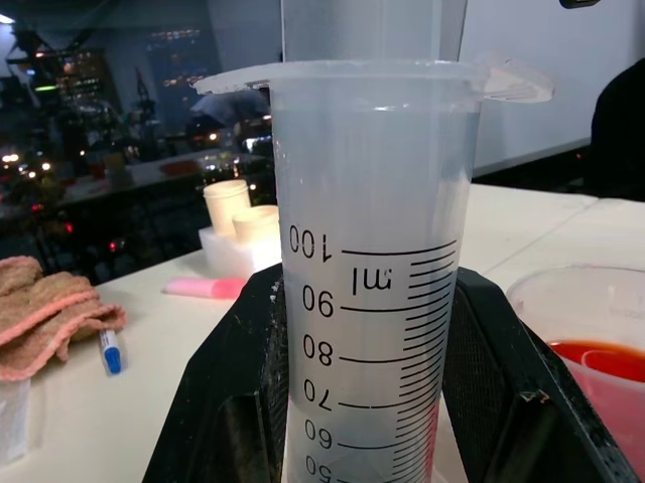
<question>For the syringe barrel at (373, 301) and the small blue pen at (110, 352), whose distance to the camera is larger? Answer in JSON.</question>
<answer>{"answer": "small blue pen"}</answer>
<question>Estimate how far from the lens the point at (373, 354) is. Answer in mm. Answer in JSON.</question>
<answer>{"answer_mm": 71}</answer>
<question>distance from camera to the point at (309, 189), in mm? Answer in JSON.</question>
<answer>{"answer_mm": 67}</answer>
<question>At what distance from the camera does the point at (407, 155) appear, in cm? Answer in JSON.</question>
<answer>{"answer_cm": 6.3}</answer>
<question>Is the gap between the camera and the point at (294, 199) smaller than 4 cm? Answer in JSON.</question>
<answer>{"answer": false}</answer>
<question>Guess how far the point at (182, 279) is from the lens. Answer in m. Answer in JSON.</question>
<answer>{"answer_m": 0.516}</answer>
